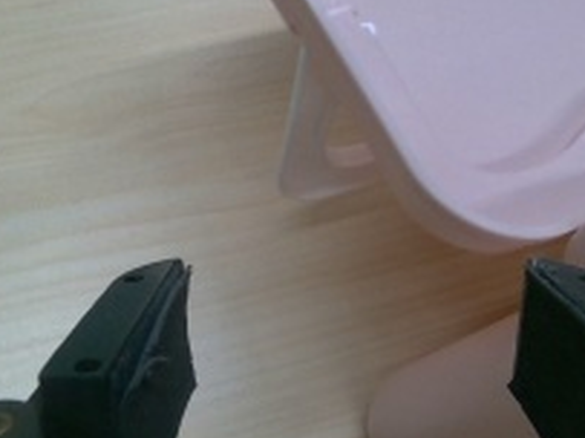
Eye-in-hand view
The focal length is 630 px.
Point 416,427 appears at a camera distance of 19 cm.
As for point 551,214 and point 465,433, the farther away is point 465,433.
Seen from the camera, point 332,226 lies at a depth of 26 cm.
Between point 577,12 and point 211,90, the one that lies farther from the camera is point 211,90.
